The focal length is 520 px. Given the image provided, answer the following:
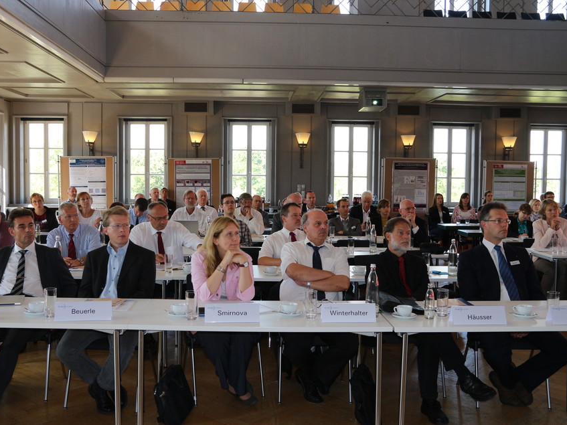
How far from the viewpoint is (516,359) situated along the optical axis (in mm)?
4777

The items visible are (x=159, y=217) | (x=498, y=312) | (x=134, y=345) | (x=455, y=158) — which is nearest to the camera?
(x=498, y=312)

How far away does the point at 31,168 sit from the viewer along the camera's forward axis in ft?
41.6

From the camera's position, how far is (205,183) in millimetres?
12581

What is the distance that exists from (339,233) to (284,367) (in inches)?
155

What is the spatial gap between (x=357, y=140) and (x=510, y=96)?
12.0ft

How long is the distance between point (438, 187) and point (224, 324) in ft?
37.5

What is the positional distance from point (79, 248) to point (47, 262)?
1.59m

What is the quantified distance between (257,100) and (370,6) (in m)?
3.43

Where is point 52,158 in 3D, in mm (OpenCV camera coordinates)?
(-5588, -1312, 12656)

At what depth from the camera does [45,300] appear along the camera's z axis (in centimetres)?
320

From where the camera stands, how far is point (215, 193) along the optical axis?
41.3 ft

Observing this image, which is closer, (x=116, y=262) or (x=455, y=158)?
(x=116, y=262)

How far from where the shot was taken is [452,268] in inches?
193

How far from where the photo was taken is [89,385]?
3633 mm

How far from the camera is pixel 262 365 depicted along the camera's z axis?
437 centimetres

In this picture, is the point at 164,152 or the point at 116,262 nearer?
the point at 116,262

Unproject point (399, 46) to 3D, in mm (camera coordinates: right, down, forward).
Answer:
(2099, -3010, 9531)

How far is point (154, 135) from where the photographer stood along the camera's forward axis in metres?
12.8

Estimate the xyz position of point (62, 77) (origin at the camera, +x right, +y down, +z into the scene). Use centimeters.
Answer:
(-396, -241, 938)

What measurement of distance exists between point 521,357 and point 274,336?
2.43 meters

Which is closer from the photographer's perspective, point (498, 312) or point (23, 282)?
point (498, 312)

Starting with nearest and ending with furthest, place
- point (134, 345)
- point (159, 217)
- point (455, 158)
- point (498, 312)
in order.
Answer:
point (498, 312), point (134, 345), point (159, 217), point (455, 158)
